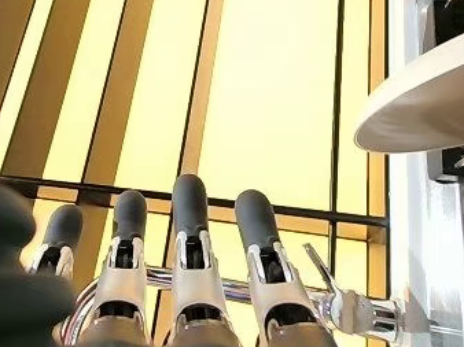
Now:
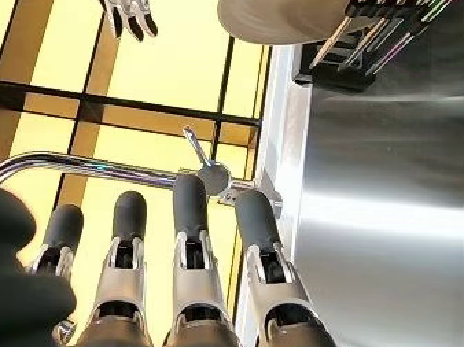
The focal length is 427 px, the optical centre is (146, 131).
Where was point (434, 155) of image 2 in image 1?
out of view
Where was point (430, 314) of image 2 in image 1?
out of view
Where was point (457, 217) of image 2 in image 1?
out of view
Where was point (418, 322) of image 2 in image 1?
out of view
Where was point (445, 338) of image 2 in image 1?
out of view
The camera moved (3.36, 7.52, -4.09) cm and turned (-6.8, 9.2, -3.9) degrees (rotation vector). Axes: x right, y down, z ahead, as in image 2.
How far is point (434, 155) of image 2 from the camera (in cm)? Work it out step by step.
Match in image 1: out of view, so can't triangulate
Depth by eye ≈ 44.3 cm
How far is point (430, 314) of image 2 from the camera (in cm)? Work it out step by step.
Match in image 1: out of view, so can't triangulate
Depth by eye ≈ 40.6 cm
